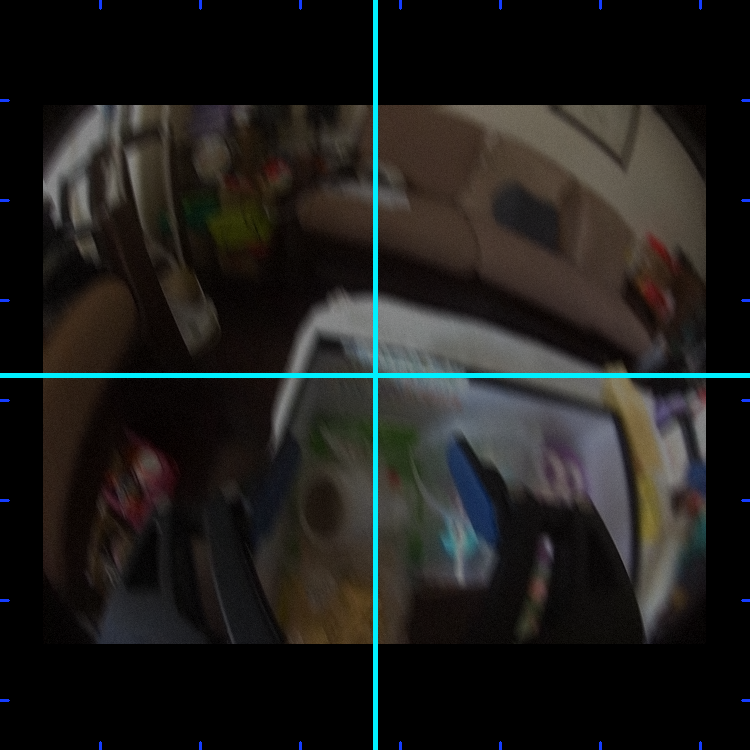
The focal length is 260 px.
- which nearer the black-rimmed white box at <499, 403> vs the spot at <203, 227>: The black-rimmed white box at <499, 403>
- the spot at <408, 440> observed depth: 0.23 m
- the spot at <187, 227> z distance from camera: 0.83 m
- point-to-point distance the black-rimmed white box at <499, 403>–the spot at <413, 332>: 0.18 m
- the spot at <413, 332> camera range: 0.34 m
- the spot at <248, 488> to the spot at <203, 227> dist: 1.28 m
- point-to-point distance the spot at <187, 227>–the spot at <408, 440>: 1.31 m
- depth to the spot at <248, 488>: 0.07 m
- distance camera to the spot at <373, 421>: 0.24 m
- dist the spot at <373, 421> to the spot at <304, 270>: 0.84 m
